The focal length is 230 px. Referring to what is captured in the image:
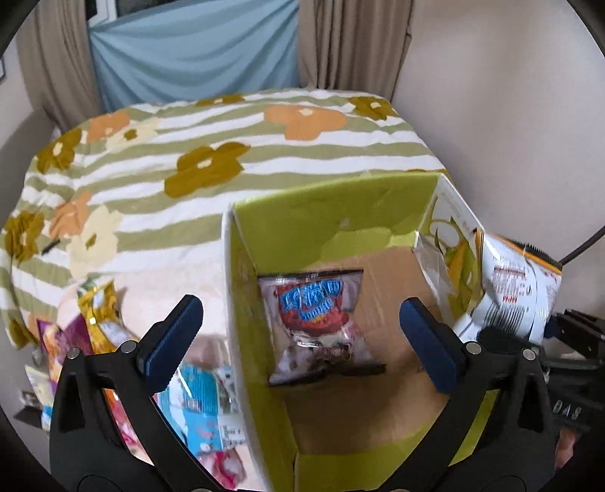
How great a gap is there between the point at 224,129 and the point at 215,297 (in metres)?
0.679

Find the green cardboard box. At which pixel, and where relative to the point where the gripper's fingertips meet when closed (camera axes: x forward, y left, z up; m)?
(340, 216), offset (0.123, -0.043, 0.052)

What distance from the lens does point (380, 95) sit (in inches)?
44.18

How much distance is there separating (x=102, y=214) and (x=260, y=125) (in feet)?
2.100

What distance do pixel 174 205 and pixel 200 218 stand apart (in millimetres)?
111

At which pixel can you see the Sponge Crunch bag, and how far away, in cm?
(318, 324), 20.1 cm

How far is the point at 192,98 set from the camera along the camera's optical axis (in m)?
1.111

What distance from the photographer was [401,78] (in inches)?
38.49

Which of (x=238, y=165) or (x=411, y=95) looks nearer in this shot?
(x=238, y=165)

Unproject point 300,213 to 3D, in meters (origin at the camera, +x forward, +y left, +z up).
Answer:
(0.235, 0.001, 0.019)

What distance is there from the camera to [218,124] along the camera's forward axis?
771 mm

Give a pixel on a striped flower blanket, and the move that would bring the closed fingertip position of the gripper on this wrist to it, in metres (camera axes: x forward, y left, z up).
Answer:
(188, 151), offset (0.569, 0.390, 0.314)

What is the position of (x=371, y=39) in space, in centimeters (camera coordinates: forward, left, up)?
(86.5, -36.5, 101.3)

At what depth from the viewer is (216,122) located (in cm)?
77.7

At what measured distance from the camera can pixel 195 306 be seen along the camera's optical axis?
96mm

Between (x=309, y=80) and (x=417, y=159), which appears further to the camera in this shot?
(x=309, y=80)

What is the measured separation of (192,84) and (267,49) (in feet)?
1.573

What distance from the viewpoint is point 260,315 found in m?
0.232

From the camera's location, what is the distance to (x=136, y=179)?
640 mm

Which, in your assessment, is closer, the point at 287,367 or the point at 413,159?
the point at 287,367
